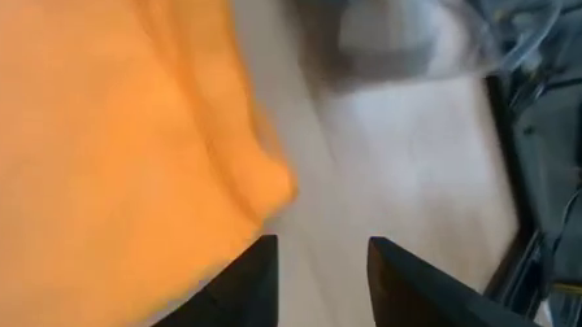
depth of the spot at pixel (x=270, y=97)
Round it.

0.25 m.

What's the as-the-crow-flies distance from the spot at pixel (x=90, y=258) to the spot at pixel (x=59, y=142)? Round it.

0.04 m.

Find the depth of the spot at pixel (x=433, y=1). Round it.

0.23 m.

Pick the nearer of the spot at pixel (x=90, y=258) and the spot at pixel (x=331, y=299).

The spot at pixel (x=90, y=258).

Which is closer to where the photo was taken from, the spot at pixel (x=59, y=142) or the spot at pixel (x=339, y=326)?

The spot at pixel (x=59, y=142).

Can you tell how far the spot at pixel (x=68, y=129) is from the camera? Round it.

0.15 m.

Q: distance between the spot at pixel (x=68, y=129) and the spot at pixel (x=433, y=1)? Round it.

0.19 m.

